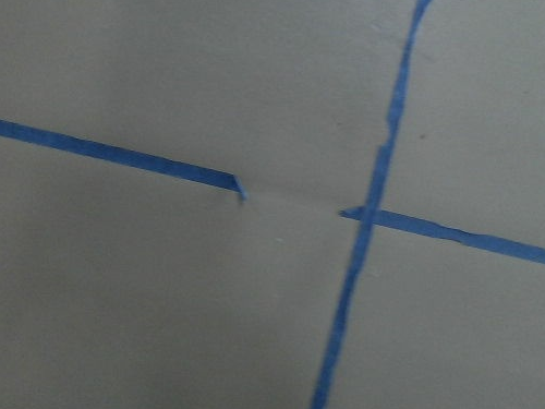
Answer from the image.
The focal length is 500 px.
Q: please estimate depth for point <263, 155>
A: 12.8 in
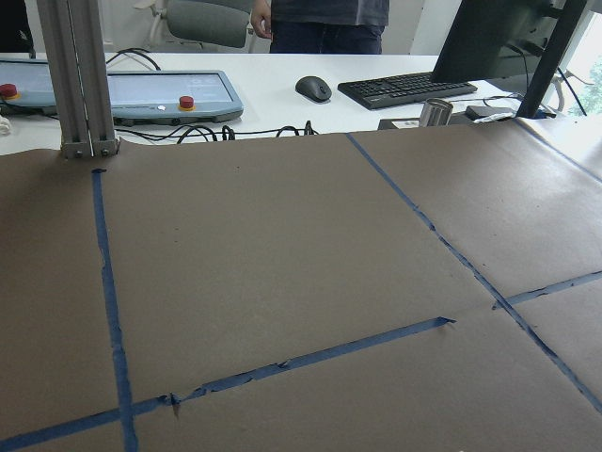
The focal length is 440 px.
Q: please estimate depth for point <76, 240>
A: 18.4 in
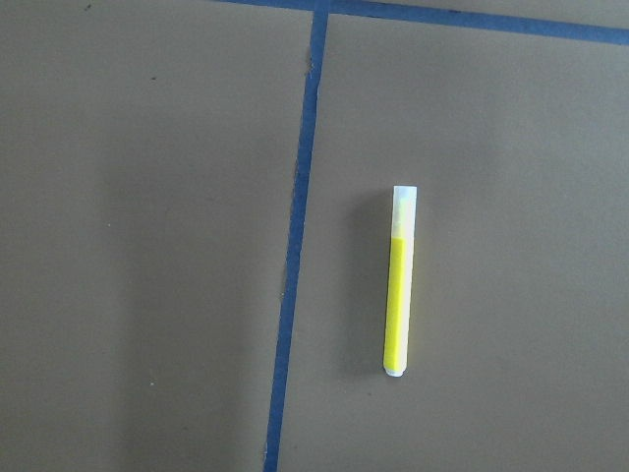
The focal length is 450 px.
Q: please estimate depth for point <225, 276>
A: 12.7 in
